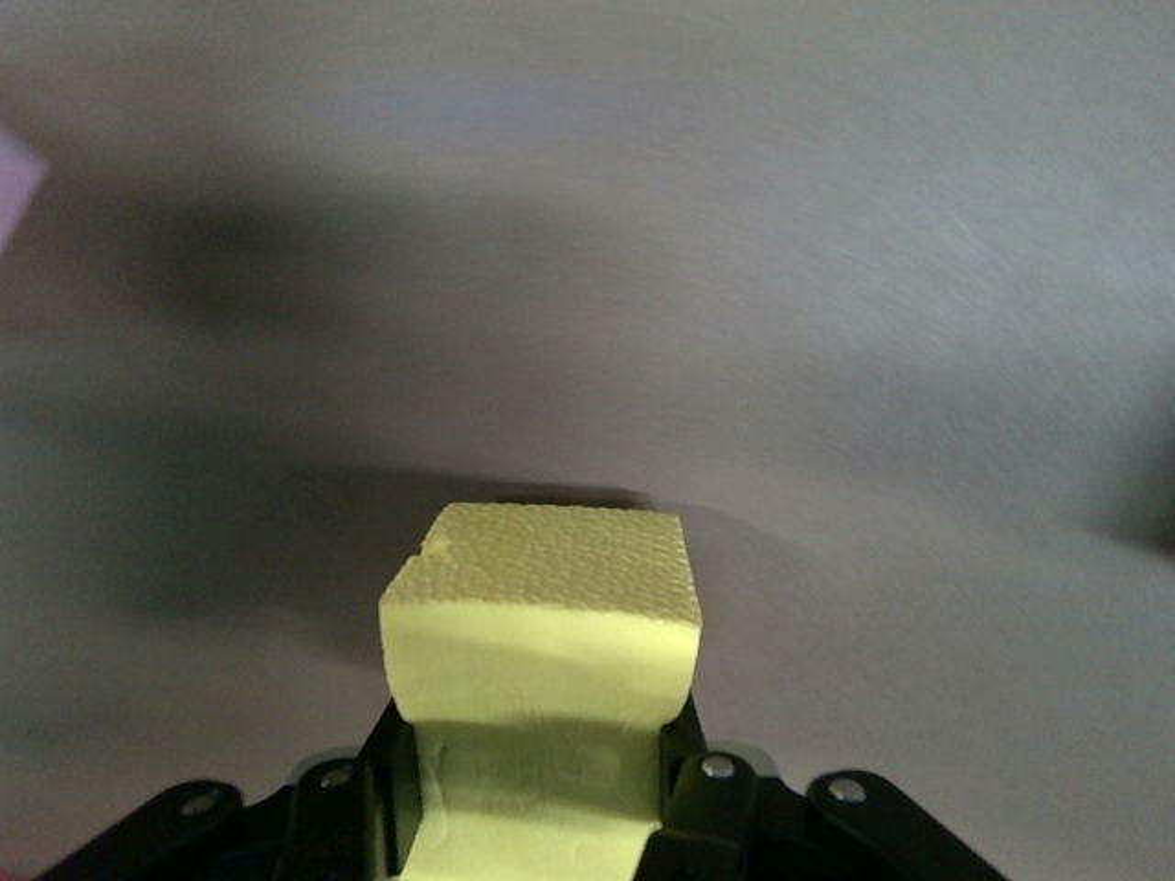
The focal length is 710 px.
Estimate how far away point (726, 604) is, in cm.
20.4
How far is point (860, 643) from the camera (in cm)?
20.4
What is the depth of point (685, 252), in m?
0.180
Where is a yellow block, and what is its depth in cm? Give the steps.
Location: (540, 624)
Opposite edges: (391, 692), (687, 692)
Apparent size = 687 - 391 = 296 px
Real size ~ 5.4 cm
Depth = focal length * real size / apparent size = 710 * 5.4 / 296 = 13.0 cm
